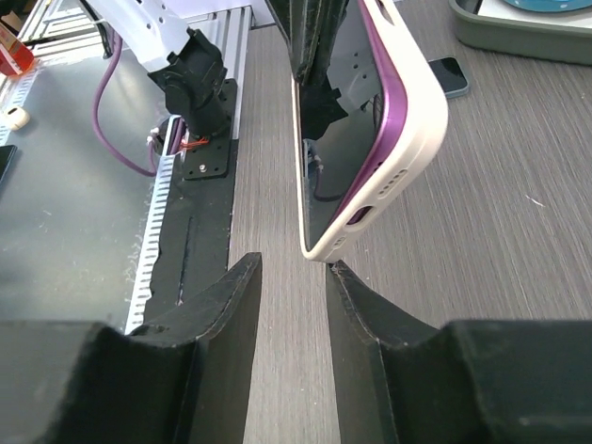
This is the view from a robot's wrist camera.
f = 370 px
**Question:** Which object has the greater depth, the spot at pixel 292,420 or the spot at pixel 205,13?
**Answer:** spot at pixel 205,13

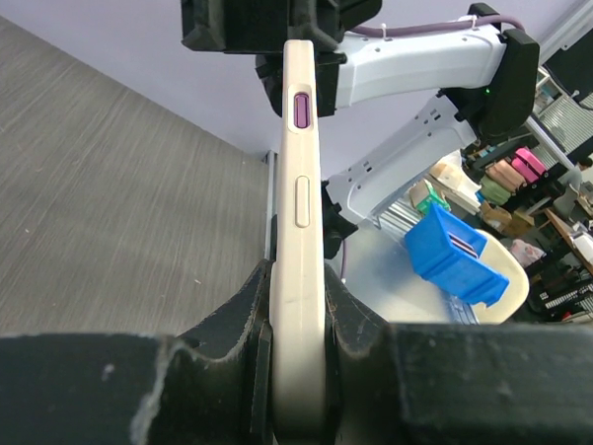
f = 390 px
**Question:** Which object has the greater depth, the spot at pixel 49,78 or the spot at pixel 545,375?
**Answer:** spot at pixel 49,78

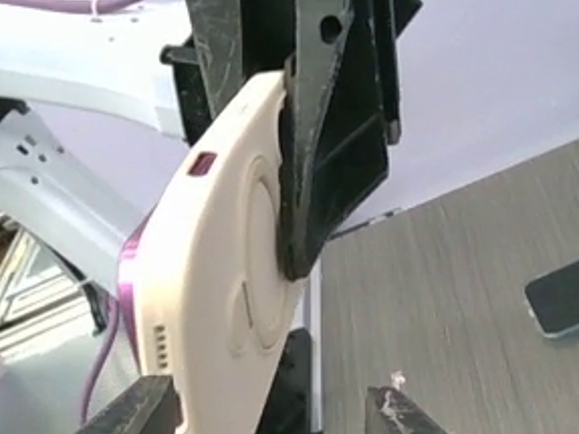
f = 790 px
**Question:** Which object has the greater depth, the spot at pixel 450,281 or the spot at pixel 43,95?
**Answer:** spot at pixel 450,281

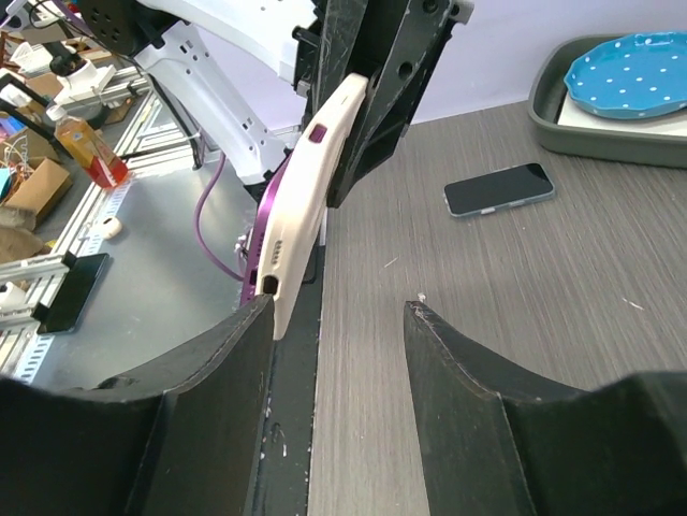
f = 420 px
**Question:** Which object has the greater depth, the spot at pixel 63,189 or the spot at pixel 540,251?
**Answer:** spot at pixel 63,189

